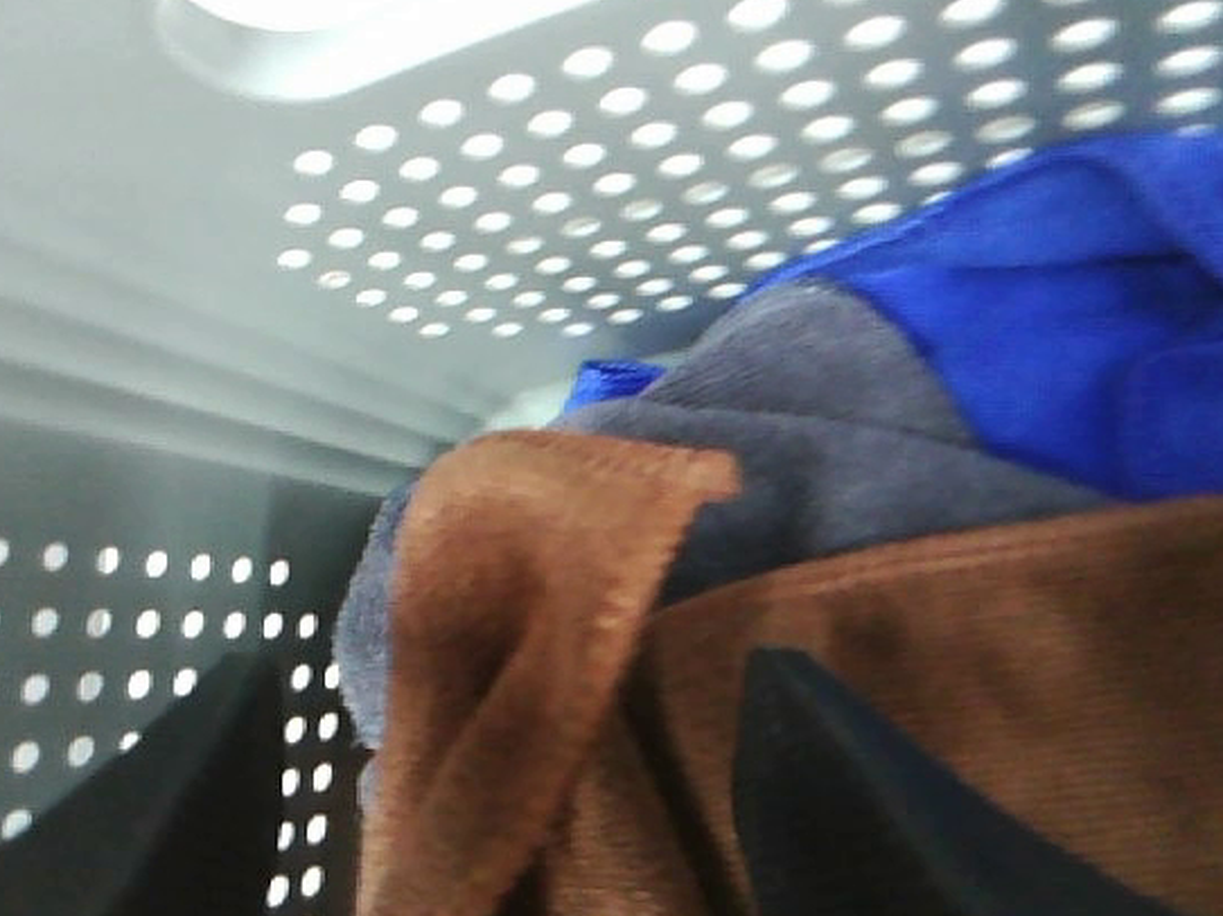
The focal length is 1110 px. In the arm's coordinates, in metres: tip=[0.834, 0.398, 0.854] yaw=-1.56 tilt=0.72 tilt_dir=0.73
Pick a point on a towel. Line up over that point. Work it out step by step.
Towel: pixel (533, 696)
Spot straight below the gripper: (534, 727)
Error right in the image ~ -0.001 m
Error up in the image ~ 0.004 m
Image right, in the arm's axes = (cos(yaw), sin(yaw)) = (cos(-1.56), sin(-1.56)) = (0.011, -1.000)
Image up, in the arm's axes = (-sin(yaw), cos(yaw)) = (1.000, 0.011)
Move = error right * image right + error up * image up = -0.001 * (0.011, -1.000) + 0.004 * (1.000, 0.011) = (0.004, 0.001) m
Goal = tip + move = (0.834, 0.398) + (0.004, 0.001) = (0.838, 0.399) m
Length of the move = sqrt(0.004**2 + 0.001**2) = 0.004 m
Already lined up (within 0.02 m)? 0.004 < 0.02, so yes
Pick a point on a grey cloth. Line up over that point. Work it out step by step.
Grey cloth: pixel (804, 400)
Spot straight below the gripper: (534, 727)
Error right in the image ~ 0.017 m
Error up in the image ~ 0.048 m
Image right, in the arm's axes = (cos(yaw), sin(yaw)) = (cos(-1.56), sin(-1.56)) = (0.011, -1.000)
Image up, in the arm's axes = (-sin(yaw), cos(yaw)) = (1.000, 0.011)
Move = error right * image right + error up * image up = 0.017 * (0.011, -1.000) + 0.048 * (1.000, 0.011) = (0.048, -0.016) m
Goal = tip + move = (0.834, 0.398) + (0.048, -0.016) = (0.882, 0.382) m
Length of the move = sqrt(0.048**2 + (-0.016)**2) = 0.051 m
Already lined up (within 0.02 m)? 0.051 >= 0.02, so no
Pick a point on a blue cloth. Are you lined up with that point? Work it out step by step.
Blue cloth: pixel (1052, 312)
Spot straight below the gripper: (534, 727)
Error right in the image ~ 0.053 m
Error up in the image ~ 0.058 m
Image right, in the arm's axes = (cos(yaw), sin(yaw)) = (cos(-1.56), sin(-1.56)) = (0.011, -1.000)
Image up, in the arm's axes = (-sin(yaw), cos(yaw)) = (1.000, 0.011)
Move = error right * image right + error up * image up = 0.053 * (0.011, -1.000) + 0.058 * (1.000, 0.011) = (0.059, -0.052) m
Goal = tip + move = (0.834, 0.398) + (0.059, -0.052) = (0.893, 0.346) m
Length of the move = sqrt(0.059**2 + (-0.052)**2) = 0.079 m
Lined up (within 0.02 m)? 0.079 >= 0.02, so no
